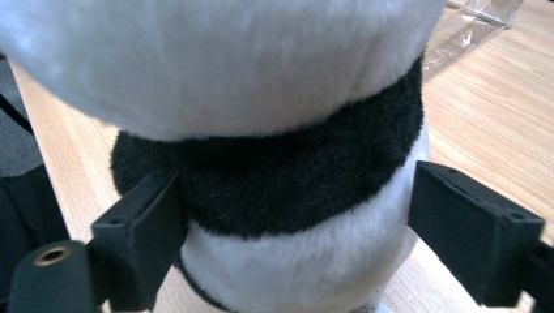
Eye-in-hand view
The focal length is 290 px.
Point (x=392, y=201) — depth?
8.3 centimetres.
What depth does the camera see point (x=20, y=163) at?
107.0 centimetres.
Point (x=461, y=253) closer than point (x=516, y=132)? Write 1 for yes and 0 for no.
1
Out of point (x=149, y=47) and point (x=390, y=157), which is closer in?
Point (x=149, y=47).
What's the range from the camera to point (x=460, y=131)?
23.2 centimetres.
